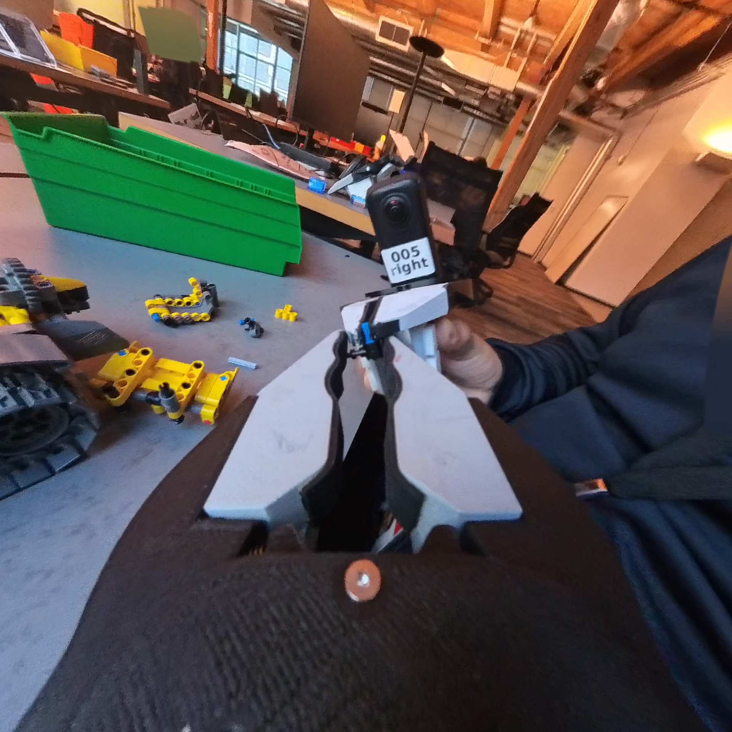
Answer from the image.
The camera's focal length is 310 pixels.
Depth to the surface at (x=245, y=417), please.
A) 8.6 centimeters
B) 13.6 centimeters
A
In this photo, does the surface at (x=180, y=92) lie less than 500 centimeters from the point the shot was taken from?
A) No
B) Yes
B
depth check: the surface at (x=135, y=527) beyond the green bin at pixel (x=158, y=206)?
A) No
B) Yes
A
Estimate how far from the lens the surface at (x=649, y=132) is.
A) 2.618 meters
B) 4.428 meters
B
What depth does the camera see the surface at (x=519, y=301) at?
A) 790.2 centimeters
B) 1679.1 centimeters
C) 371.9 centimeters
C
